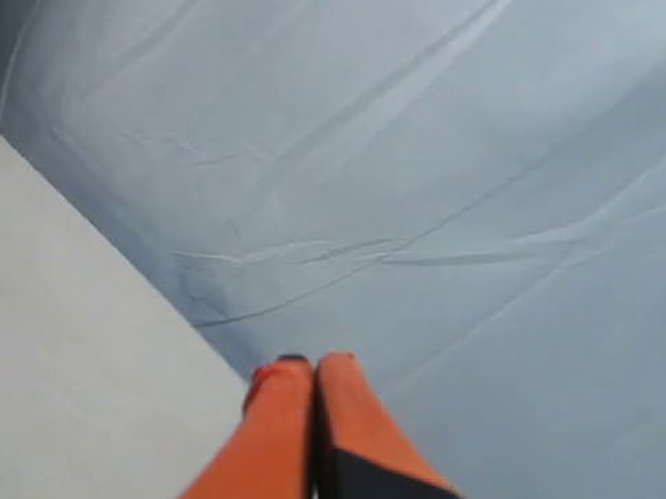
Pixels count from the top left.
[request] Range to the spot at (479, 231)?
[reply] About 755 mm
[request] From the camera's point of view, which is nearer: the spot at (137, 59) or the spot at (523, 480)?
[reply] The spot at (137, 59)
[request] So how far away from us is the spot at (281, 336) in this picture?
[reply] About 795 mm
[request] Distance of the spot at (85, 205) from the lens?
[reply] About 703 mm
